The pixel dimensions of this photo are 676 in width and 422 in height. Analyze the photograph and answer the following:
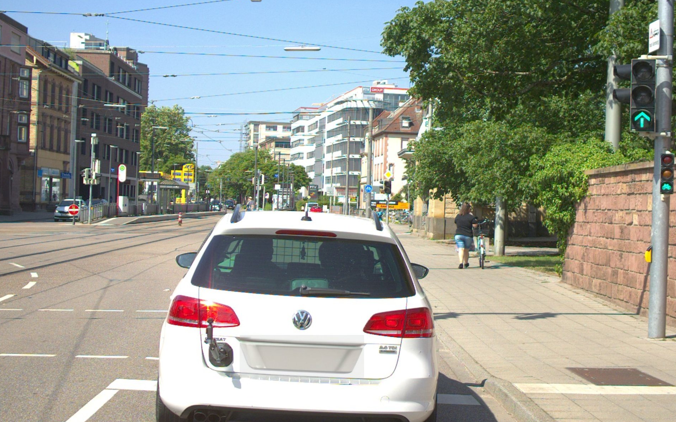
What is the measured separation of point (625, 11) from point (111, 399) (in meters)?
16.9

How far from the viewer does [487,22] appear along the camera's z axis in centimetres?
2487

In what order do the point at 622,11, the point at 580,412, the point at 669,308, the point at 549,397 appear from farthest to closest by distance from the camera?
the point at 622,11, the point at 669,308, the point at 549,397, the point at 580,412

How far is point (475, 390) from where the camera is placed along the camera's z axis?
10.4 m

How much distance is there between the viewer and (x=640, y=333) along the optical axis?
48.6 ft

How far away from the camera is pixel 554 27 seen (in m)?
27.1

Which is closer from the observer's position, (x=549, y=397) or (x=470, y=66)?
(x=549, y=397)

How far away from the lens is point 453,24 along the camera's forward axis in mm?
25243

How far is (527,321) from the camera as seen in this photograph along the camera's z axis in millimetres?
16206

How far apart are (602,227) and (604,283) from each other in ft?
3.23

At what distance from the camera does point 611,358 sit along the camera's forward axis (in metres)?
12.2

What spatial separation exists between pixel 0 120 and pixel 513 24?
5791cm

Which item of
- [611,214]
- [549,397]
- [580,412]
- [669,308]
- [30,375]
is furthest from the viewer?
[611,214]

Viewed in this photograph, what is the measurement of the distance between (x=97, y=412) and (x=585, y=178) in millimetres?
13466

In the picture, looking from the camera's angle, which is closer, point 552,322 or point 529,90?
point 552,322

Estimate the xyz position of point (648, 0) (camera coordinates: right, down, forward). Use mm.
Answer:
(5451, -3676, 21398)

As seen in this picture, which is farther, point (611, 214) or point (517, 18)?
point (517, 18)

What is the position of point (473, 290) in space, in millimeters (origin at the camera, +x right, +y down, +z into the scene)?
(2361, 1367, 21165)

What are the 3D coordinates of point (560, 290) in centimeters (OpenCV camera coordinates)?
(377, 134, 2062)

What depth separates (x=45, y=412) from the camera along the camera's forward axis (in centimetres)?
850

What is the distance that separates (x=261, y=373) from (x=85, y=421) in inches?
83.3

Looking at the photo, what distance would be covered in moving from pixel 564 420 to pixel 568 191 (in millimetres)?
13420

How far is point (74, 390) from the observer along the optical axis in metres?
9.44
